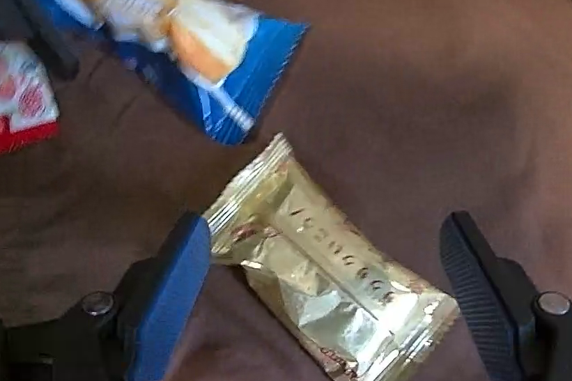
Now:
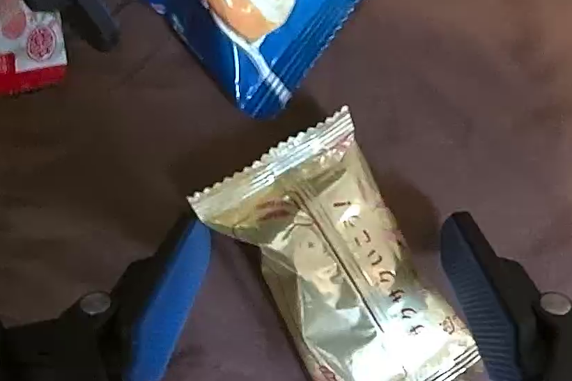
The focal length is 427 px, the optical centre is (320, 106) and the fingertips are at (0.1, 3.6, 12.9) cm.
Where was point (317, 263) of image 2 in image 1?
[291, 264]
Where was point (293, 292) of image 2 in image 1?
[279, 293]
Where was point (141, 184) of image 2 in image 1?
[134, 215]
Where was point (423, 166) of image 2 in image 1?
[369, 166]
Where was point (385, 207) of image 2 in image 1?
[333, 206]
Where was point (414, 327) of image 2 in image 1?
[385, 294]
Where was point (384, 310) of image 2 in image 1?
[357, 287]
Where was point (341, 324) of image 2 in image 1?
[326, 307]
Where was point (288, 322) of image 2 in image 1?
[282, 318]
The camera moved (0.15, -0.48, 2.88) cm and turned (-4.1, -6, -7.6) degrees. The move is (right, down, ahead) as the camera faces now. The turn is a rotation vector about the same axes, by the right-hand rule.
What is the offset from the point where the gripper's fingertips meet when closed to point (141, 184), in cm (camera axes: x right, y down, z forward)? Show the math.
Match in image 1: (134, 215)
Lens distortion: too large to triangulate
Estimated depth ≈ 13.6 cm
Right of the camera ≈ -6.2 cm
Down from the camera ≈ 2.7 cm
From the fingertips = (right, down, depth) - fingertips = (-6.2, 2.7, 13.6) - (0.1, 3.6, 12.9) = (-6.3, -0.9, 0.7) cm
Between the fingers? no
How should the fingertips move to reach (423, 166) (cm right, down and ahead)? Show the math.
Match in image 1: (369, 166)
Lens distortion: small
Corrected for the turn = (369, 166) rotated by (4.1, 6, 7.6) degrees = (408, 145)
Parallax in y = 145 - 166 = -21 px
Pixels from centre = 145 - 106 = 39 px
Depth = (focal length * move down - pixels from centre * move ahead) / parallax = (427 * (-0.48) - 39 * 2.88) / (-21) = (-204.96 - 112.32) / (-21) = -317.28 / (-21) = 15.1 cm
Right of the camera = (x - centre x) * depth / focal length = (423 - 320) * 15.1 / 427 = 3.6 cm
Down from the camera = (y - centre y) * depth / focal length = (166 - 106) * 15.1 / 427 = 2.1 cm
From the fingertips = (right, down, depth) - fingertips = (3.6, 2.1, 15.1) - (0.1, 3.6, 12.9) = (3.5, -1.5, 2.2) cm
Between the fingers? no
